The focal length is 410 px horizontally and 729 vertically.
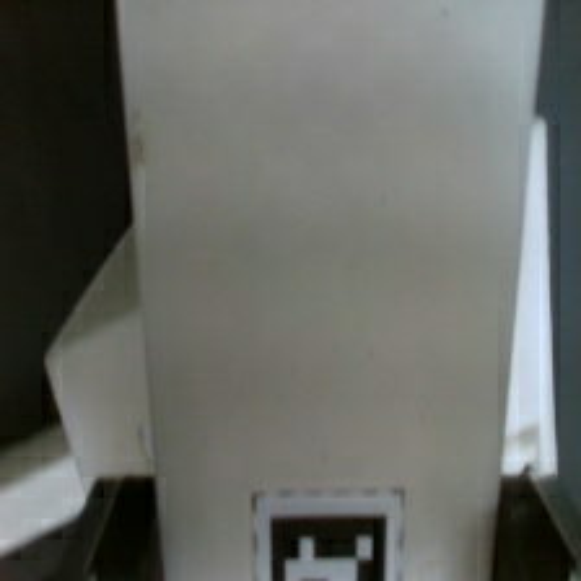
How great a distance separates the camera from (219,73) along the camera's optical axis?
0.198 ft

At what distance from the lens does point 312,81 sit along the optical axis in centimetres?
6.1

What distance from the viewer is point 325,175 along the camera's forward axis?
0.063m

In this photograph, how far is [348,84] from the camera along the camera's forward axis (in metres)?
0.061

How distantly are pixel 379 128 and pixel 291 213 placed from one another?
0.015 m

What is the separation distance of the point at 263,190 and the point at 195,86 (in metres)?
0.013

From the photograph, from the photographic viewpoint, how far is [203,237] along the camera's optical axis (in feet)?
0.210

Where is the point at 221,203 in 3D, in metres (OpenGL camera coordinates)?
(-0.011, 0.007, -0.063)

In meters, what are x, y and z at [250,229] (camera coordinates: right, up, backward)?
(-0.007, 0.005, -0.064)

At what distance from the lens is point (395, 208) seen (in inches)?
2.50

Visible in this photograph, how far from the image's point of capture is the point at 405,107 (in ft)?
0.200

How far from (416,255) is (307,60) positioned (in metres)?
0.024

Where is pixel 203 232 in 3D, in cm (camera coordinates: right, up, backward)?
(-1.4, 0.5, -6.4)

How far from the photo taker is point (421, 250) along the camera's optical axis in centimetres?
6.4

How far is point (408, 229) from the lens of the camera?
64 millimetres

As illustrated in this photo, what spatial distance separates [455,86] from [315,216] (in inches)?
0.91

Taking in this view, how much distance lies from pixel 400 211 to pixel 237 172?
0.083 ft

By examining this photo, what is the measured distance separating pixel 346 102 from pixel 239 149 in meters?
0.016
